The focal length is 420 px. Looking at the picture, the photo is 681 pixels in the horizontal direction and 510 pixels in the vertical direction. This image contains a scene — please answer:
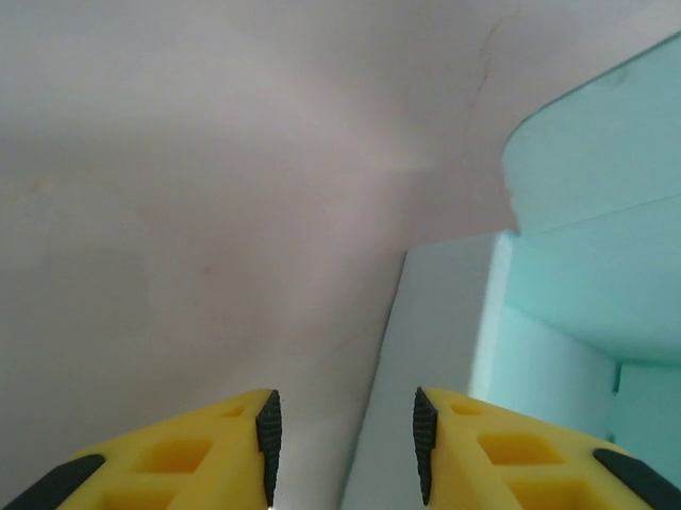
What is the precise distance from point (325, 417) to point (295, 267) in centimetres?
4.6

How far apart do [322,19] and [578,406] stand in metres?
0.19

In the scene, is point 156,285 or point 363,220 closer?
point 156,285

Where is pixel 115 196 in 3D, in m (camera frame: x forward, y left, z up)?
(0.100, 0.054, 0.014)

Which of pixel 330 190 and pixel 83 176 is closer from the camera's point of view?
pixel 83 176

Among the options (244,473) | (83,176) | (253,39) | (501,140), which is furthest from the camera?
(501,140)

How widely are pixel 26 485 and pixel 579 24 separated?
0.942ft

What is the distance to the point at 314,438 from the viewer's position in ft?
0.40

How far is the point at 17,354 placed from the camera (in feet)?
0.29

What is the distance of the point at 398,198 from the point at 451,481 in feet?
0.32

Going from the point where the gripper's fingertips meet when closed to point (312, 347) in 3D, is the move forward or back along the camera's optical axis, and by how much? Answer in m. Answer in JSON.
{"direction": "forward", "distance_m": 0.030}

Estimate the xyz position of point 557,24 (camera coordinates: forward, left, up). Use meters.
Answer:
(0.207, -0.108, 0.115)

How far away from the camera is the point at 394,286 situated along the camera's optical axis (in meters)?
0.14

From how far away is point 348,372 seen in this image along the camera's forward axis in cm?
13.0

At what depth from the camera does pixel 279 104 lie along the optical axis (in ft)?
0.41

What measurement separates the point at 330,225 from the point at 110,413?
0.08m

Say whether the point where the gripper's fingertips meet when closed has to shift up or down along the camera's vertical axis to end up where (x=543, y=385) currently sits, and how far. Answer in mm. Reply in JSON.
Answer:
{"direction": "down", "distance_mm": 21}

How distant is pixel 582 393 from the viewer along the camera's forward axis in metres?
0.19

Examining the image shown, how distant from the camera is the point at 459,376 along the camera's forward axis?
0.349 ft

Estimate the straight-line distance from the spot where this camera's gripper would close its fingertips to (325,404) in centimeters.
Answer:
3.3

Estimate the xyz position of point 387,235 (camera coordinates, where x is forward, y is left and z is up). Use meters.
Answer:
(0.141, -0.016, 0.006)

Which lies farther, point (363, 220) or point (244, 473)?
point (363, 220)

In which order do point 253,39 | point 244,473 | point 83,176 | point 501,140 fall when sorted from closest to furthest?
1. point 244,473
2. point 83,176
3. point 253,39
4. point 501,140

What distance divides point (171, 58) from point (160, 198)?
3.7 centimetres

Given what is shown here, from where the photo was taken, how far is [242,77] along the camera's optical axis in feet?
0.39

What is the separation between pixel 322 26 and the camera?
0.441 ft

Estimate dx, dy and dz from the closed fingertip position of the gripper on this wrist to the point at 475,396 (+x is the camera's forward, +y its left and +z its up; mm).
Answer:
(8, -31, 0)
